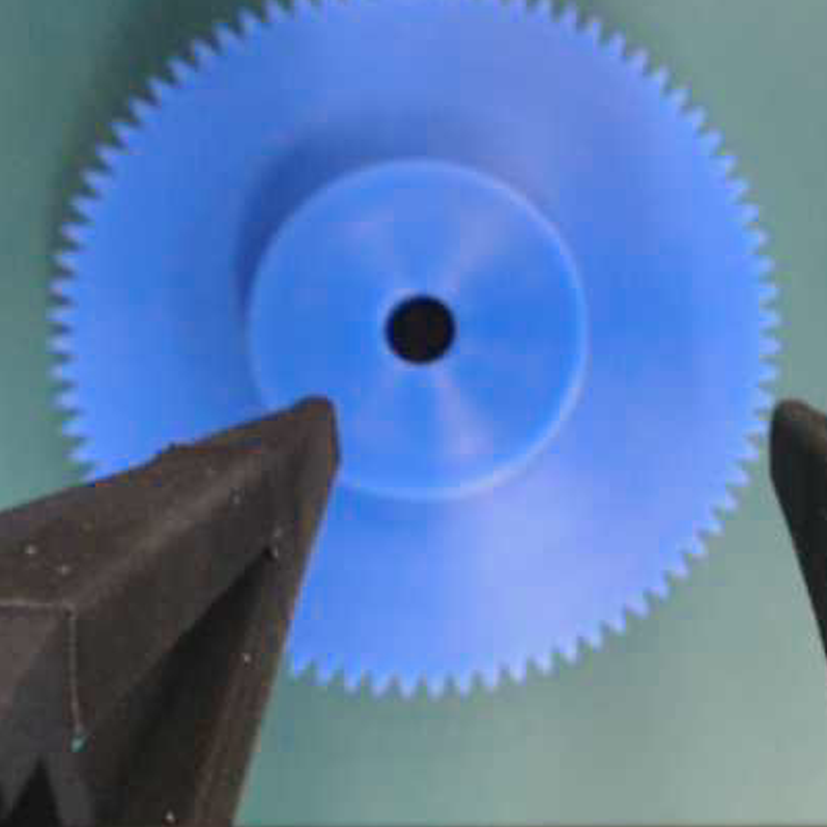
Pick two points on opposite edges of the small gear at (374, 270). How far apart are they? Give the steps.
Actual size ≈ 12.0 cm
Opposite edges: (173, 77), (684, 568)
Size in the image = √((684 - 173)² + (568 - 77)²) = 709 px
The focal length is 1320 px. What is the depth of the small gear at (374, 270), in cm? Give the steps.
Depth = focal length × actual size / size in the image = 1320 × 12.0 / 709 = 22.3 cm
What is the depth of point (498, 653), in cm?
22.5
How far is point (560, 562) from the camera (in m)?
0.229
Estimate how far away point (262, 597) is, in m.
0.140
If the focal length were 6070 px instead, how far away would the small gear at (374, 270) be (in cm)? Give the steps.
Depth = focal length × actual size / size in the image = 6070 × 12.0 / 709 = 102.7 cm
